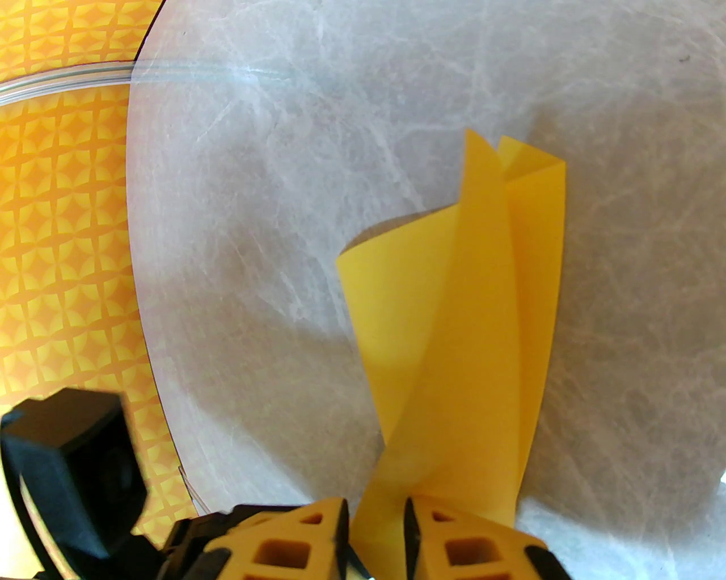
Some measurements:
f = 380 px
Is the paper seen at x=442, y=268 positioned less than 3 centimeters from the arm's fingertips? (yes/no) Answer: No.
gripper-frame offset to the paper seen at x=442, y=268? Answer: 1.7 centimeters to the right; 5.0 centimeters up; 3.4 centimeters forward.
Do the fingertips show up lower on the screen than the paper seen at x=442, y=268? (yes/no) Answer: Yes.
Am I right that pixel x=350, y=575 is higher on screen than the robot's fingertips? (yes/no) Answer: No.
